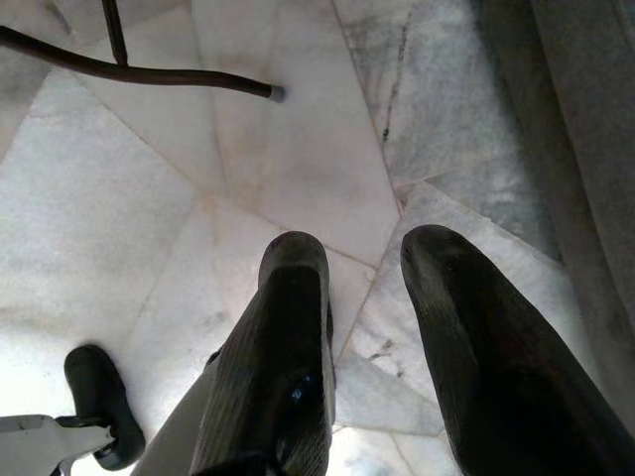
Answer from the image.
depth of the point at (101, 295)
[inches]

25.8 in, roughly.

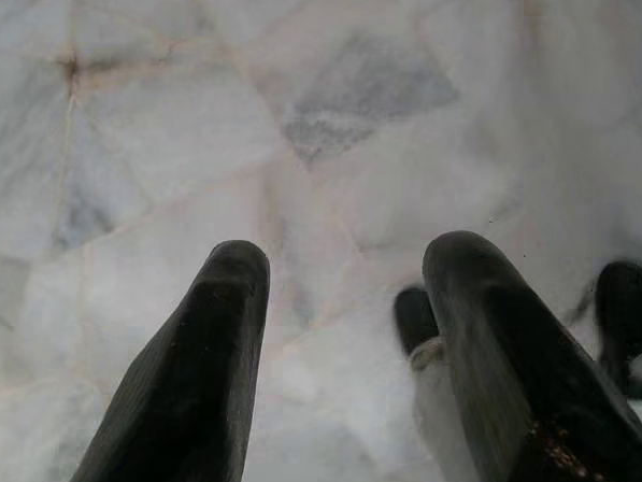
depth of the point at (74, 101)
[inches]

27.1 in, roughly.

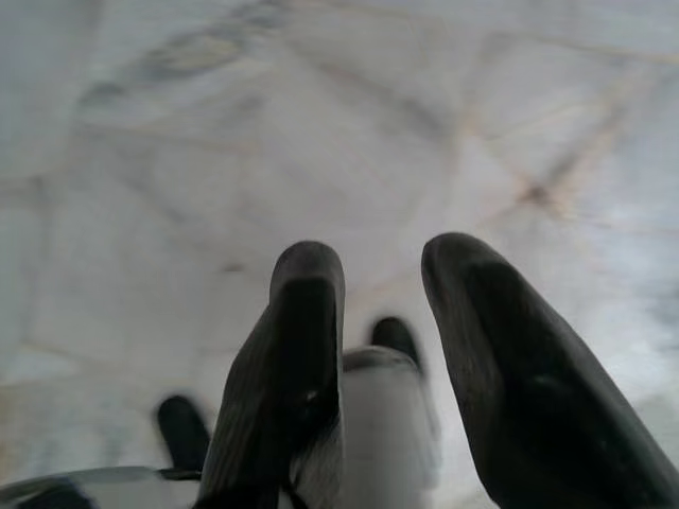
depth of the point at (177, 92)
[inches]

31.6 in, roughly.

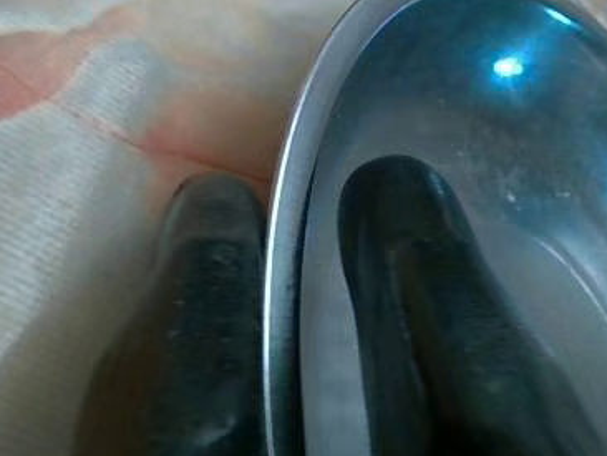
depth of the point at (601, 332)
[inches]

7.3 in, roughly.

